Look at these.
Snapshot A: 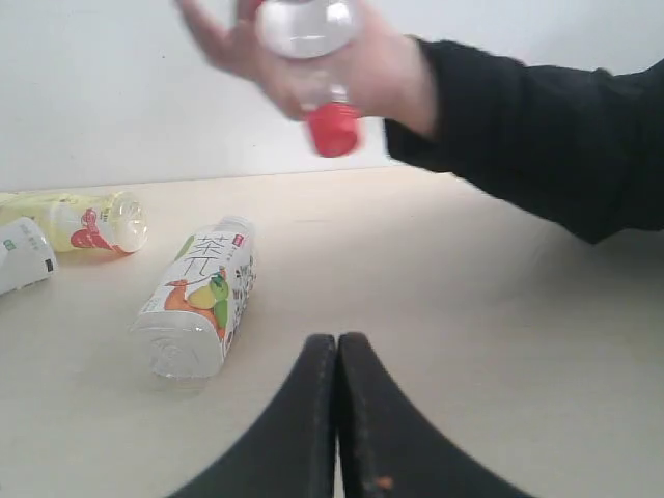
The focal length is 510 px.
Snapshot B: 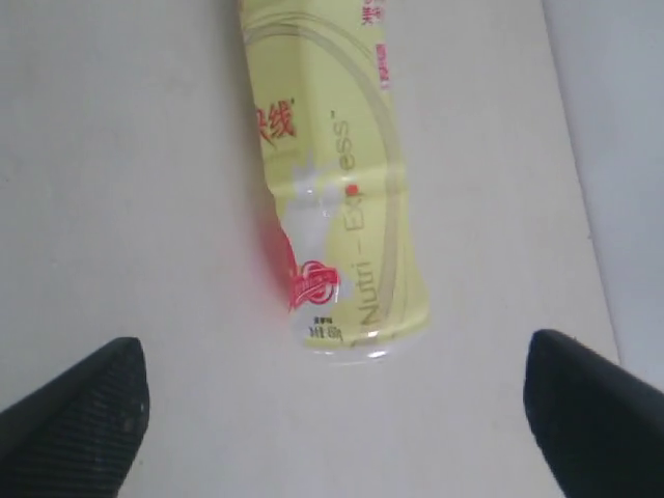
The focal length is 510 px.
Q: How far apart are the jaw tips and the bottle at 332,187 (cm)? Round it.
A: Distance is 10cm.
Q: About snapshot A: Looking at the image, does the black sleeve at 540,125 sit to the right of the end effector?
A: yep
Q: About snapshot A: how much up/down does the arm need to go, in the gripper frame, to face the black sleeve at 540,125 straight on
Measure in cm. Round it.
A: 2cm up relative to the gripper axis.
